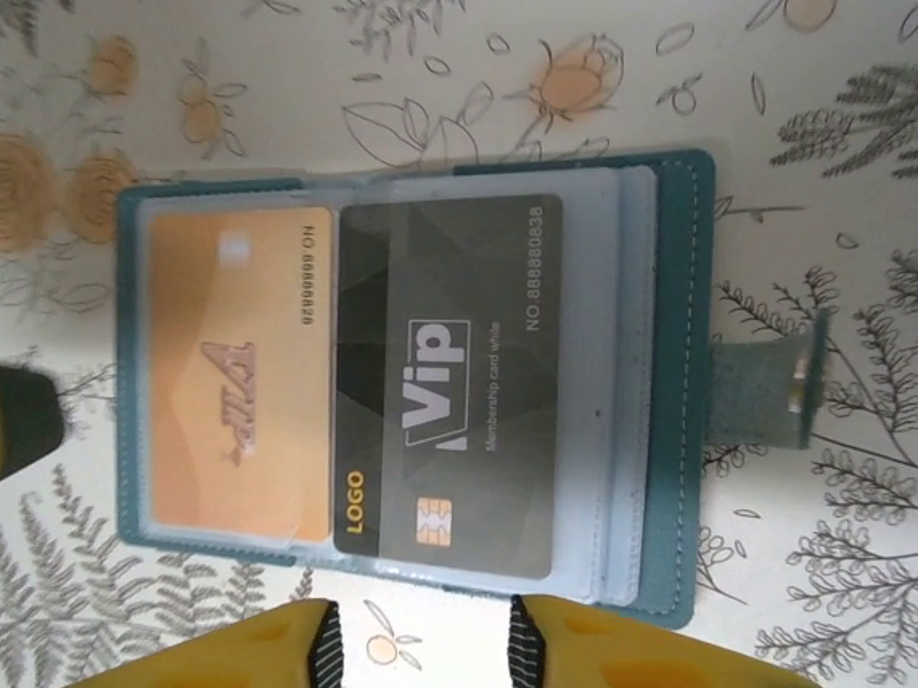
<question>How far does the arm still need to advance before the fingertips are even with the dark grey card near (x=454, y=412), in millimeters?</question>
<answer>60 millimeters along the approach axis.</answer>
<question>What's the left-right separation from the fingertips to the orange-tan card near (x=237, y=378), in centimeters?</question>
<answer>Estimate: 4.8 centimeters to the left.</answer>
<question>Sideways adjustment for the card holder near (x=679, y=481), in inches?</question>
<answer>My estimate is 2.2 inches to the right.</answer>
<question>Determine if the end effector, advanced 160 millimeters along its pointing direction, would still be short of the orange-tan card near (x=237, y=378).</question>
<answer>no</answer>
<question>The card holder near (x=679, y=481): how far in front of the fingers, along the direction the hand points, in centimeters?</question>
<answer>4.2 centimeters from the fingertips.</answer>
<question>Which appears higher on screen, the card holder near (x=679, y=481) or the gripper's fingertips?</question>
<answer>In the photo, the card holder near (x=679, y=481) appears higher than the gripper's fingertips.</answer>
